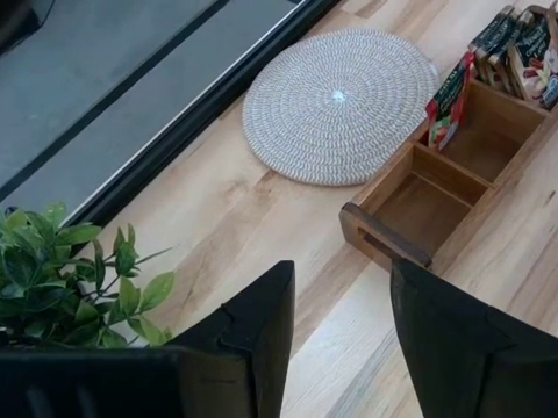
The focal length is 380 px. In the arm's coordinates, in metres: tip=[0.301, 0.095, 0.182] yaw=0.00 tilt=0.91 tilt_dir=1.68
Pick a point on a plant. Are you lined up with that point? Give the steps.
Plant: at (27, 297)
Going straight down, the gripper lands at: (362, 375)
Error right in the image ≈ -0.182 m
Error up in the image ≈ 0.028 m
Image right, in the arm's axes = (cos(yaw), sin(yaw)) = (cos(0.00), sin(0.00)) = (1.000, 0.000)
Image up, in the arm's axes = (-sin(yaw), cos(yaw)) = (0.000, 1.000)
Move = error right × image right + error up × image up = -0.182 × (1.000, 0.000) + 0.028 × (0.000, 1.000) = (-0.182, 0.028) m
Goal = tip + move = (0.301, 0.095) + (-0.182, 0.028) = (0.119, 0.123) m
Distance to move = √((-0.182)² + 0.028²) = 0.184 m
Lined up (within 0.02 m)? 0.184 ≥ 0.02, so no
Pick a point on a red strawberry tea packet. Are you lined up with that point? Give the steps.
Red strawberry tea packet: at (445, 109)
Going straight down, the gripper lands at: (362, 375)
Error right in the image ≈ 0.076 m
Error up in the image ≈ 0.169 m
Image right, in the arm's axes = (cos(yaw), sin(yaw)) = (cos(0.00), sin(0.00)) = (1.000, 0.000)
Image up, in the arm's axes = (-sin(yaw), cos(yaw)) = (0.000, 1.000)
Move = error right × image right + error up × image up = 0.076 × (1.000, 0.000) + 0.169 × (0.000, 1.000) = (0.076, 0.169) m
Goal = tip + move = (0.301, 0.095) + (0.076, 0.169) = (0.377, 0.264) m
Distance to move = √(0.076² + 0.169²) = 0.185 m
Lined up (within 0.02 m)? 0.185 ≥ 0.02, so no
